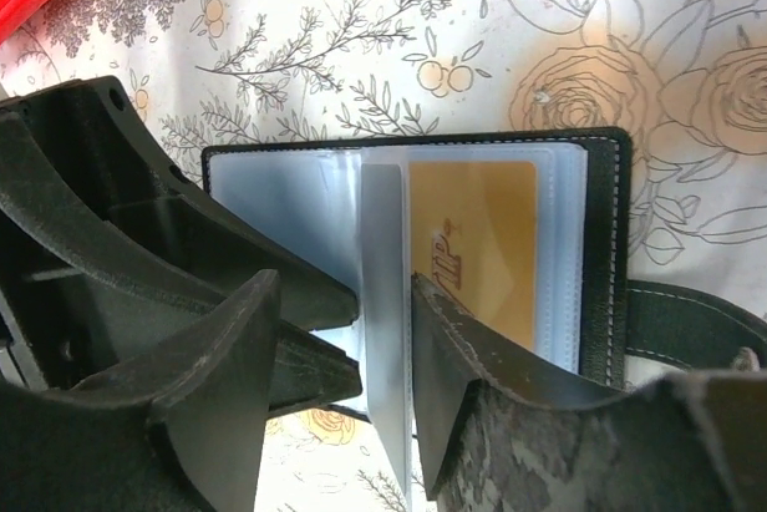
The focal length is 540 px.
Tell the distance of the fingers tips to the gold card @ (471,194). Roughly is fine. About 53 mm
